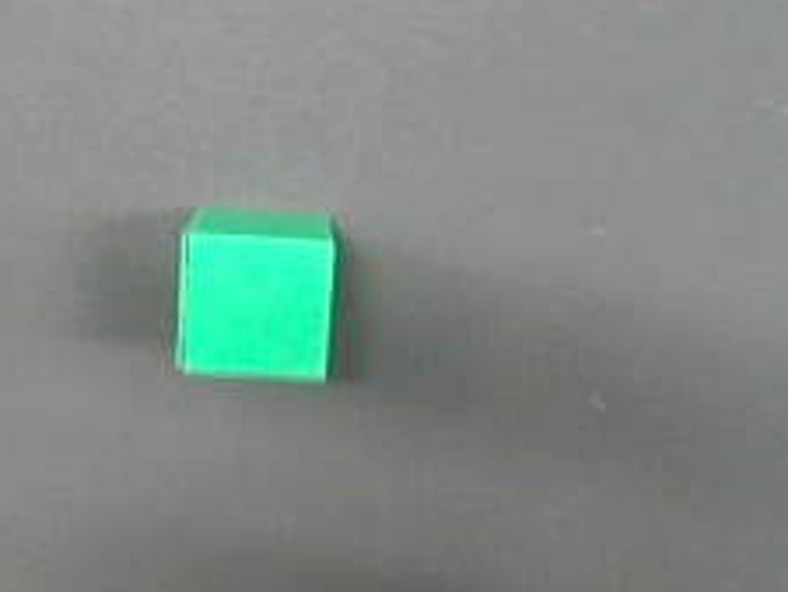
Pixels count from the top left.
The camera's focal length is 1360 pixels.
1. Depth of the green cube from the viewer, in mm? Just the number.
327
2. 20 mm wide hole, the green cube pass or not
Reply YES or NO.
NO
